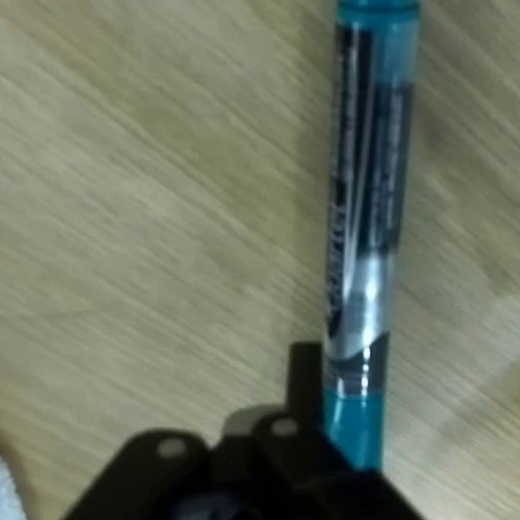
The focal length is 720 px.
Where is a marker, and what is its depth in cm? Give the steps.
Position in the image: (364, 196)
Opposite edges: (331, 207), (402, 211)
Size in the image = sqrt((402 - 331)^2 + (211 - 207)^2) = 71 px
True size: about 1.4 cm
Distance from the camera = focal length * true size / size in the image = 720 * 1.4 / 71 = 14.2 cm
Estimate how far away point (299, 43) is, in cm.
14.1
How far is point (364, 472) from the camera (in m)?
0.102
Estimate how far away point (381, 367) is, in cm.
16.2
